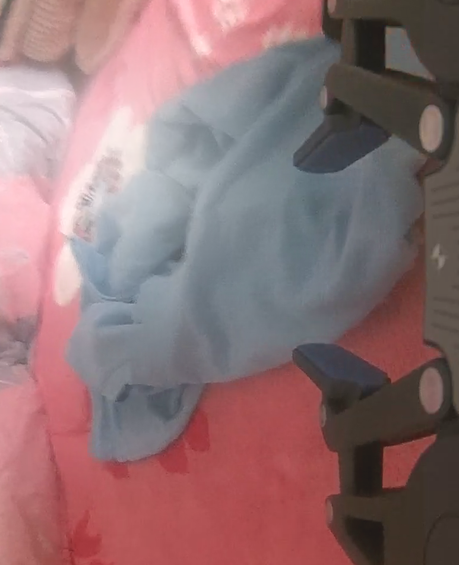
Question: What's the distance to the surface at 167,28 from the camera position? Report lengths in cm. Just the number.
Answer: 46

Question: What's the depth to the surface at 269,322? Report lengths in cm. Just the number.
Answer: 19

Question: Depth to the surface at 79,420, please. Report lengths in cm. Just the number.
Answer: 41

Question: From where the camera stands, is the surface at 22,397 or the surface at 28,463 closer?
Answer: surface at 28,463

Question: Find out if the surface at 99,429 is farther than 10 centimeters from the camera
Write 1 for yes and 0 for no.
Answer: 1

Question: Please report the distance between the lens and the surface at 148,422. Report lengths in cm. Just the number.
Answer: 30

